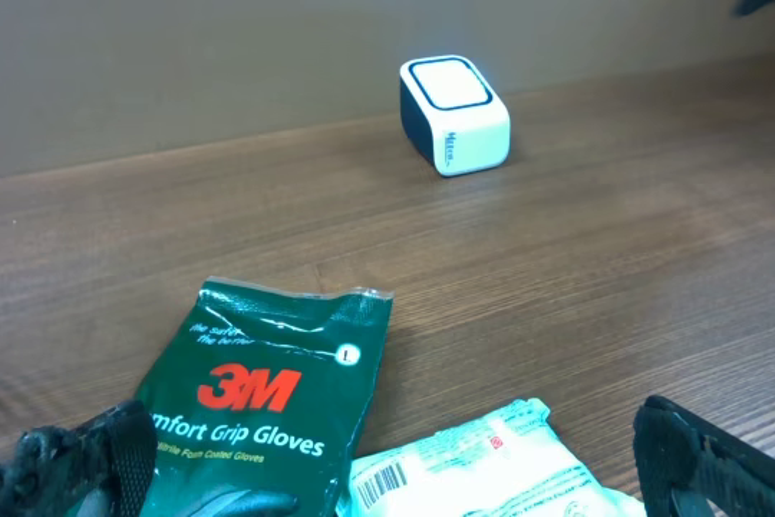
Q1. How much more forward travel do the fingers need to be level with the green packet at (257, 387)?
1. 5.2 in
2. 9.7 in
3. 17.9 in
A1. 1

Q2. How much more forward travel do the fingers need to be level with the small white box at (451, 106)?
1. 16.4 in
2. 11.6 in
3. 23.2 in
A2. 1

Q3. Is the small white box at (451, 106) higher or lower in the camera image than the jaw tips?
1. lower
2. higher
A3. 2

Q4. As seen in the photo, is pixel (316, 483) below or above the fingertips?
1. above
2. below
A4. 2

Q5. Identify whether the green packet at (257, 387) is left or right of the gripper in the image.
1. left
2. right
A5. 1

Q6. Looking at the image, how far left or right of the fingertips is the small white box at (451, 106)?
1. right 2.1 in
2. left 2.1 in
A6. 1

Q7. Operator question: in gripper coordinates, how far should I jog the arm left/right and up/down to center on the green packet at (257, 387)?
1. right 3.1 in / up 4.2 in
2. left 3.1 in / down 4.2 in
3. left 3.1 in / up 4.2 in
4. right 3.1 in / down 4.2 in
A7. 2

